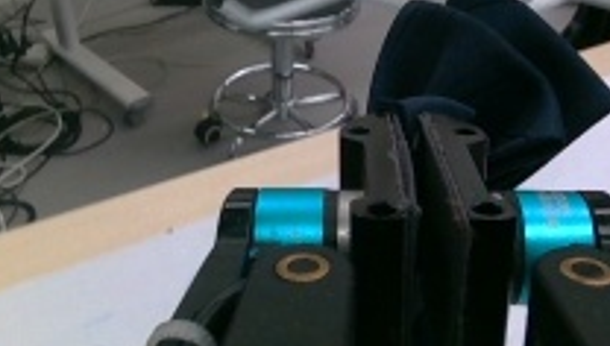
[request] Judging by depth only, is the dark navy cloth seen at (494, 74) nearer to the viewer than the round black stool seen at (277, 7)? Answer yes or no.
[reply] Yes.
[request] distance from camera to the spot at (285, 294)? Reply in plain English.
[reply] 7 cm, roughly.
[request] The spot at (373, 194) closer than 20 cm to the lens? Answer yes or no.
[reply] Yes.
[request] What depth would a depth sensor at the camera report for the spot at (297, 10)? Reply in plain English.
[reply] Approximately 119 cm.
[request] Determine whether the spot at (456, 238) is positioned at a distance of less than 10 cm from the camera. Answer yes or no.
[reply] Yes.
[request] How far back from the lens is the spot at (412, 200)? Reply in plain English.
[reply] Roughly 8 cm from the viewpoint.
[request] Is it the spot at (10, 329) or the spot at (447, 241) that's farther from the camera? Reply in plain English.
[reply] The spot at (10, 329), it's more distant.
